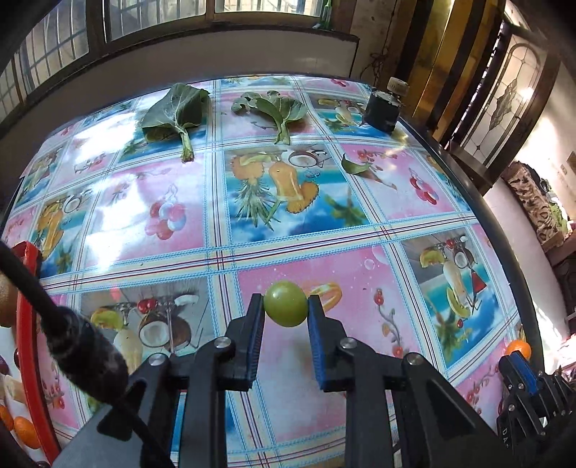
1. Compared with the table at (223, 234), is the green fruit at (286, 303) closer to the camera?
Yes.
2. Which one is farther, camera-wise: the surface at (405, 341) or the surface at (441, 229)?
The surface at (441, 229).
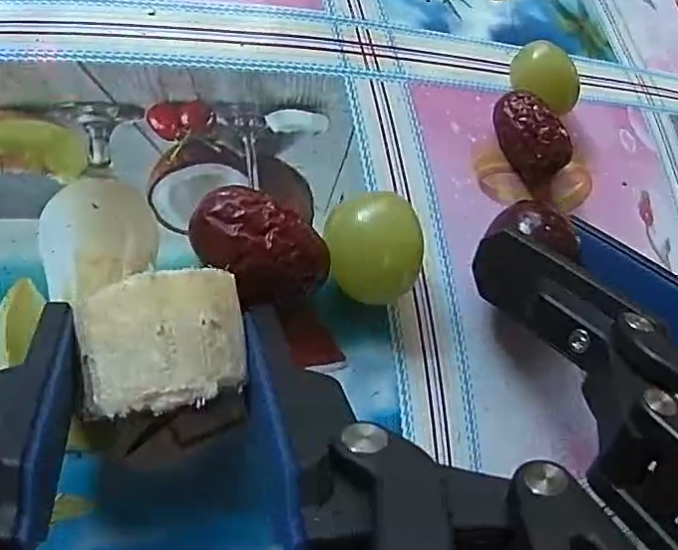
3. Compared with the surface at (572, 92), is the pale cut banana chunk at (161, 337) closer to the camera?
Yes.
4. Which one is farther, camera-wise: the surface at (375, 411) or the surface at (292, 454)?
The surface at (375, 411).
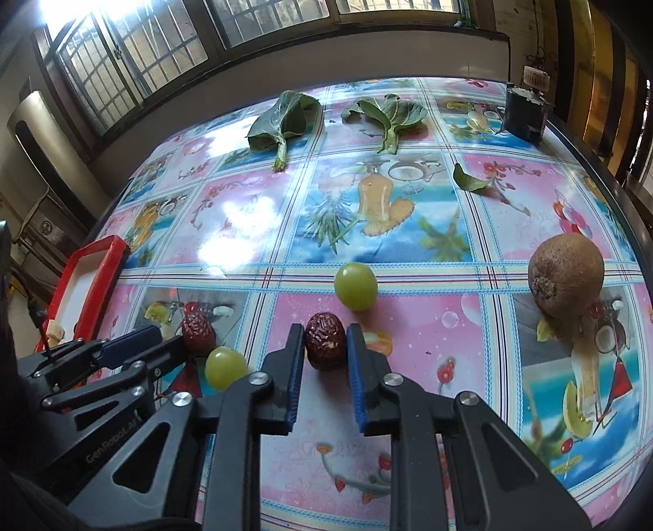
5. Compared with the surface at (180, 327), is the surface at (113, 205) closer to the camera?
No.
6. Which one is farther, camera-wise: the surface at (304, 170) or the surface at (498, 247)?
The surface at (304, 170).
